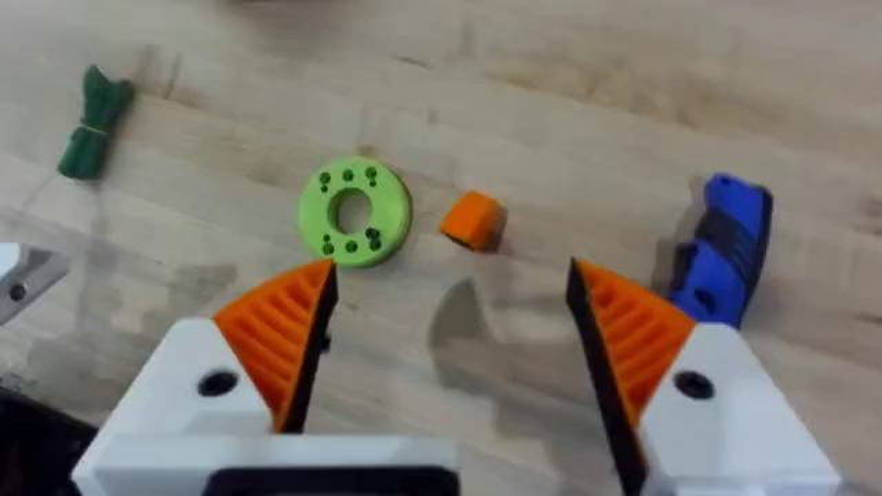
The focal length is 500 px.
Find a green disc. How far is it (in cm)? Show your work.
Pixel: (353, 174)
Edge pixels: (298, 212), (409, 212)
Span in the image = 409 - 298 = 111 px
Real span: about 9.1 cm
Distance = focal length * real span / span in the image = 500 * 9.1 / 111 = 41.0 cm
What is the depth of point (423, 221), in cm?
40.8
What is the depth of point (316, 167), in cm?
42.8
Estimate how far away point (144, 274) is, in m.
0.443
